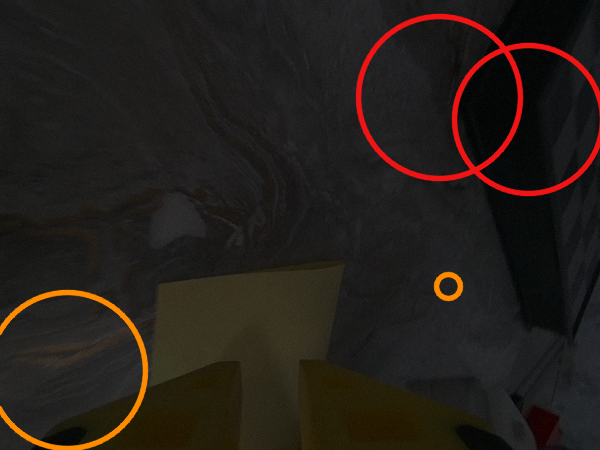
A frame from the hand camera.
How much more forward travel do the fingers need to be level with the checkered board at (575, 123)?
228 mm.

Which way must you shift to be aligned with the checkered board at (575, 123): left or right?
Right.

